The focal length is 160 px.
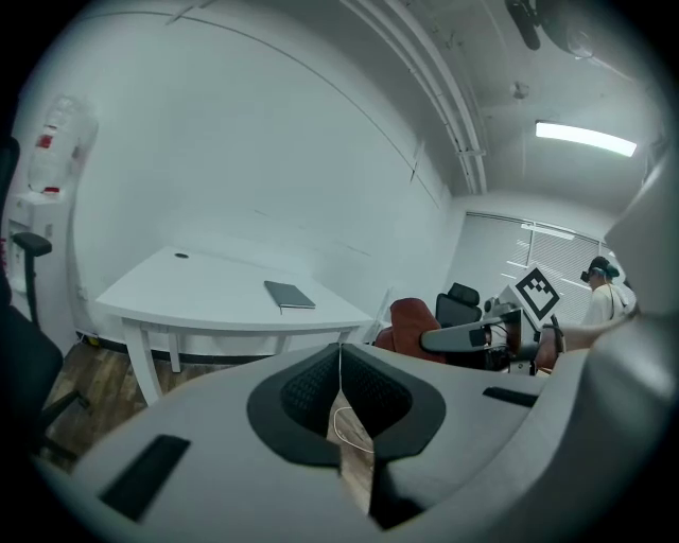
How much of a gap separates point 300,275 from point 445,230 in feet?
8.916

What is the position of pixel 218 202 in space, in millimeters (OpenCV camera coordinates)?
(-661, -371, 701)

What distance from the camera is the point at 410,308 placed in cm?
21.9

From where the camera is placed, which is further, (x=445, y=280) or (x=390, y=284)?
(x=445, y=280)

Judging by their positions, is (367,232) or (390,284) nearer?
(367,232)

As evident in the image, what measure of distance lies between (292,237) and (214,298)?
0.695 meters

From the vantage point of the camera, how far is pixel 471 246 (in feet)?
7.410

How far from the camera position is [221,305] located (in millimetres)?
382

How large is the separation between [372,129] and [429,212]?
1.423 meters

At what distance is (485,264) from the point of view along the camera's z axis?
6.805ft

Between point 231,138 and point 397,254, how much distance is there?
5.939 ft

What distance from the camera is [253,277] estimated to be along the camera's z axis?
70.9 centimetres

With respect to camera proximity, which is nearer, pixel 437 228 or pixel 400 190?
pixel 400 190

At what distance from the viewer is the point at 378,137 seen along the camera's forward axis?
1.211m

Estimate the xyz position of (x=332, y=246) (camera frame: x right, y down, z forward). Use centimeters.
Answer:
(-6.5, -19.0, 123.9)

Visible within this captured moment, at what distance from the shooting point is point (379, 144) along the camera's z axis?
1.245 m

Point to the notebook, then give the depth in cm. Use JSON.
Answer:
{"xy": [289, 296], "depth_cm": 61.7}

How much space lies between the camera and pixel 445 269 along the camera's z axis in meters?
2.479
